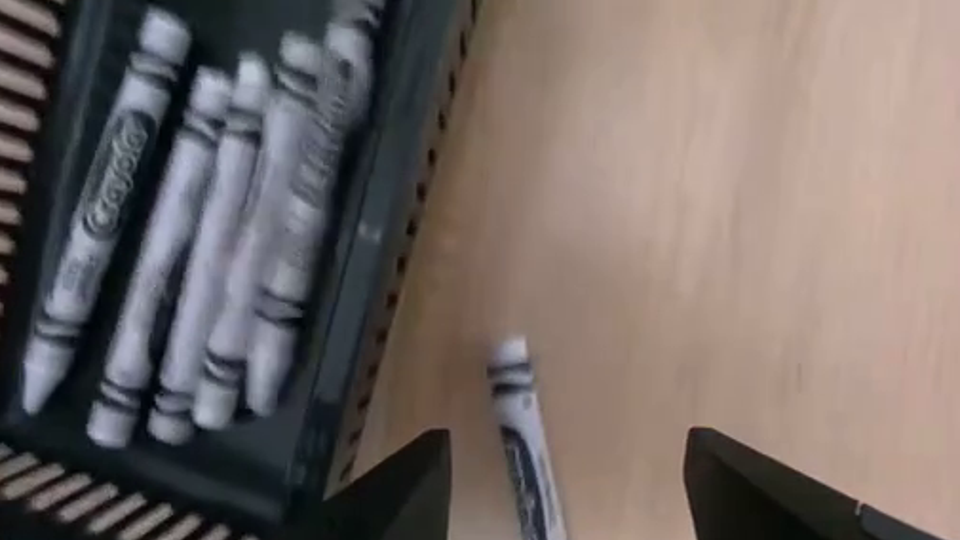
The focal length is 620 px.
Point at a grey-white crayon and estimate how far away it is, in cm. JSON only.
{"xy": [143, 99], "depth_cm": 12.6}
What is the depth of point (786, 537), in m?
0.075
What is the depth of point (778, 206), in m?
0.117
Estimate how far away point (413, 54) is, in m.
0.114
